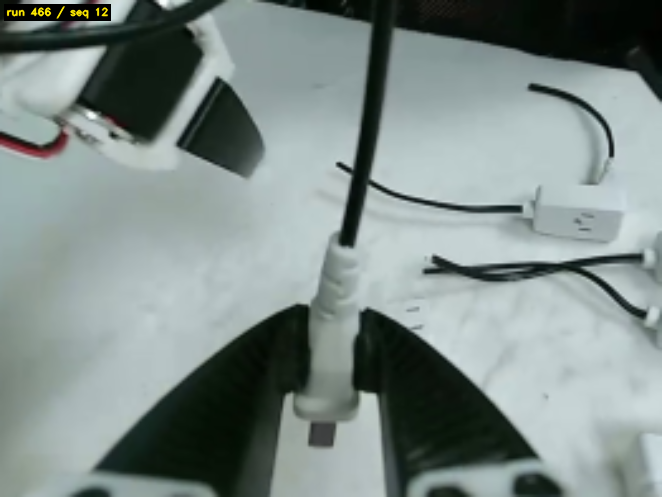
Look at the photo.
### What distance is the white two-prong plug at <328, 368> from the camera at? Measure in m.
0.130

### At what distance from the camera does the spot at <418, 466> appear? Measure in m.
0.083

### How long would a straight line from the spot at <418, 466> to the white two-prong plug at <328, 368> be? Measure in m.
0.049

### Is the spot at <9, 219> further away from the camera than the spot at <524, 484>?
yes

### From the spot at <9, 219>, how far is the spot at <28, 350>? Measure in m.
0.147

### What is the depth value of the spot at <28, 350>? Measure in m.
0.352

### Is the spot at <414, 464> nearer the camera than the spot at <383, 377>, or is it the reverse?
spot at <414, 464>

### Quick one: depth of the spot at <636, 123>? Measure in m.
0.385

